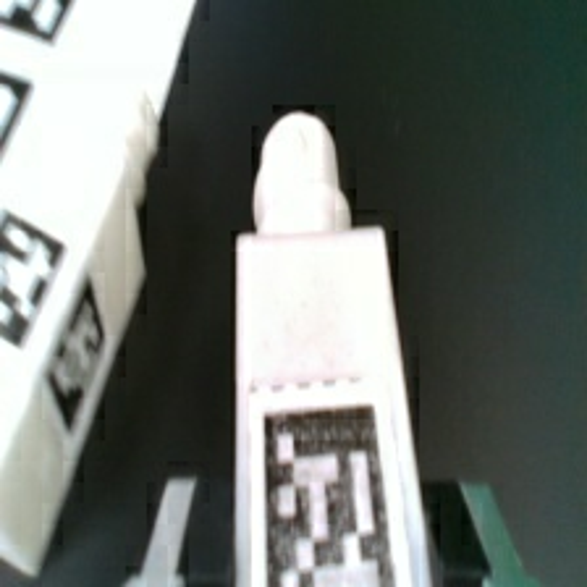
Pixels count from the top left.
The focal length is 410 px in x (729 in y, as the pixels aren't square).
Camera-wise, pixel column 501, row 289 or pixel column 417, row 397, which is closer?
pixel column 417, row 397
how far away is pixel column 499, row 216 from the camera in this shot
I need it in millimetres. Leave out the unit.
174
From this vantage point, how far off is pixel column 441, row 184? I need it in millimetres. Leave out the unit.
175
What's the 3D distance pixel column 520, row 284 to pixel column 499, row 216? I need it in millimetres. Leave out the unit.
20
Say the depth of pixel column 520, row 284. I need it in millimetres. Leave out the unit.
162
